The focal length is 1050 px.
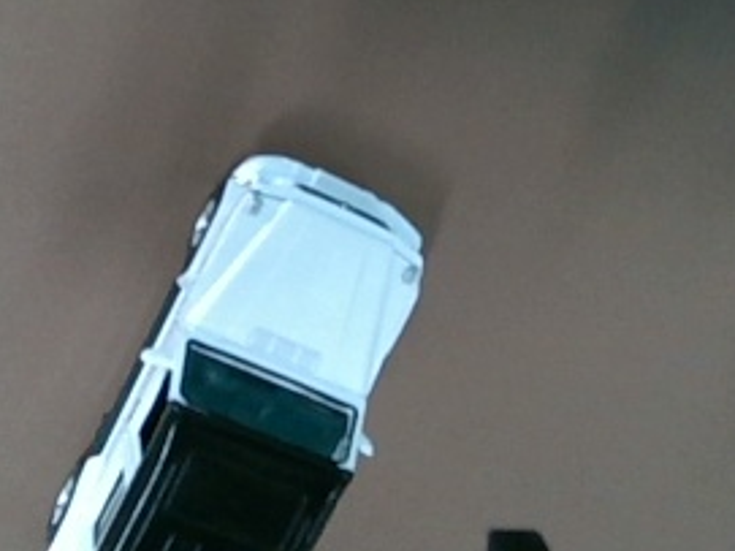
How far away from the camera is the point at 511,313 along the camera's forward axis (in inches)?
10.89

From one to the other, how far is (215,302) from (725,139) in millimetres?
137

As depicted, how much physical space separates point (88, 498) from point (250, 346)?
0.189 ft

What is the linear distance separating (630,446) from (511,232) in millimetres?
70

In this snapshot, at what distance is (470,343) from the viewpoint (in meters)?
0.277

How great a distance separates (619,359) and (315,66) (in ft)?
0.367

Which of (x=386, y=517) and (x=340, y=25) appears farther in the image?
(x=386, y=517)

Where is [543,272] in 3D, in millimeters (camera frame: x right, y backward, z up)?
(44, -275, 1)

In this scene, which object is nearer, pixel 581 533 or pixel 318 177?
pixel 318 177

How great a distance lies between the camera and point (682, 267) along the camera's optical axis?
281 millimetres

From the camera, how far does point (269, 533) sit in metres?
0.225

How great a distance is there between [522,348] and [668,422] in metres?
0.047

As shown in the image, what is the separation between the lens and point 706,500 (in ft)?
0.997

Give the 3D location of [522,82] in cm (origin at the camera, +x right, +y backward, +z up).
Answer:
(3.7, -25.9, 4.7)

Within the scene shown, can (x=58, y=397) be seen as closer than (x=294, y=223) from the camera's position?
No

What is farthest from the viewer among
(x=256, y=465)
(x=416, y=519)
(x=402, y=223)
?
(x=416, y=519)

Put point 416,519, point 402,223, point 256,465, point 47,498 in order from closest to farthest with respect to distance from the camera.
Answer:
1. point 256,465
2. point 402,223
3. point 47,498
4. point 416,519

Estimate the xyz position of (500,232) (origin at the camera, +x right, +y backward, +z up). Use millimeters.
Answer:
(33, -269, 11)

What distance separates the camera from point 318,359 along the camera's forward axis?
235 mm

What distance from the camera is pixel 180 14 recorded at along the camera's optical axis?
23.8 cm

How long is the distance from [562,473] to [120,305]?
126mm

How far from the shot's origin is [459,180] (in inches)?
10.37

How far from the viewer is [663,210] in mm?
275
